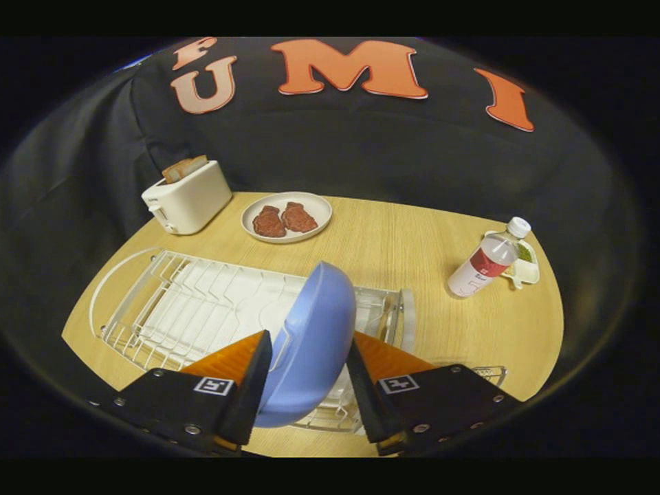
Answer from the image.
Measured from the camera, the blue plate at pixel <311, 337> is 10.7 centimetres away.
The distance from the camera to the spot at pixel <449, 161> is 45.7 centimetres.
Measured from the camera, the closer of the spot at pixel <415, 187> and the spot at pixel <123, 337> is the spot at pixel <123, 337>.
